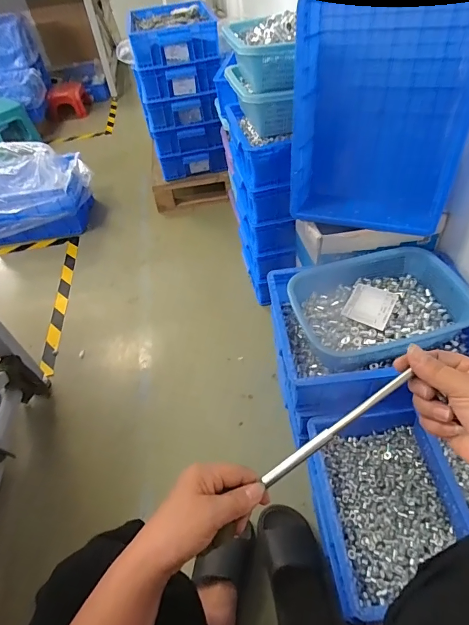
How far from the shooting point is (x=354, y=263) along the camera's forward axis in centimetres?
85.4

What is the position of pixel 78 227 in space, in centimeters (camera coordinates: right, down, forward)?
(-66.0, -36.1, 159.9)

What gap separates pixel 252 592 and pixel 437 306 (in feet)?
2.24

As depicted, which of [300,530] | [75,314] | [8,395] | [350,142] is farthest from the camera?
[75,314]

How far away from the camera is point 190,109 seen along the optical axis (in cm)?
143.3

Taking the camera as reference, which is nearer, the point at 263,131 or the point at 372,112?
the point at 372,112

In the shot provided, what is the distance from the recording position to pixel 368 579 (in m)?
0.61

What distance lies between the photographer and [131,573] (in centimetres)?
31.1

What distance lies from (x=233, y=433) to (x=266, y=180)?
63.9 centimetres

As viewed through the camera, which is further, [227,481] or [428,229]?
[428,229]

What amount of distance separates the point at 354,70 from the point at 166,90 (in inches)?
33.20

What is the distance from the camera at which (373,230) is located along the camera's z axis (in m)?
0.86

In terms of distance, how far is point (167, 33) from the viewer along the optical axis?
1.28 metres

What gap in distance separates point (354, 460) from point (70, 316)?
39.44 inches

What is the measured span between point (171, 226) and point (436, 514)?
1.30m

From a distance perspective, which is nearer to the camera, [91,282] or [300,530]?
[300,530]

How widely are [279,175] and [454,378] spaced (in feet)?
2.38

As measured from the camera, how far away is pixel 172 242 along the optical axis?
5.135 ft

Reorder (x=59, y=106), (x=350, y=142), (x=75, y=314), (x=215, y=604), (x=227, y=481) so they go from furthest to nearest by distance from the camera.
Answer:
(x=59, y=106) → (x=75, y=314) → (x=350, y=142) → (x=215, y=604) → (x=227, y=481)

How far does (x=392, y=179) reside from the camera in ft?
2.73

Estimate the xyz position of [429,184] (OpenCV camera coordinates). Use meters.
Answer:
(0.420, -0.274, 0.806)

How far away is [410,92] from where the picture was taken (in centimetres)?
75.2

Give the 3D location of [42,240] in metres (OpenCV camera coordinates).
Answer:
(-0.796, -0.298, 1.562)
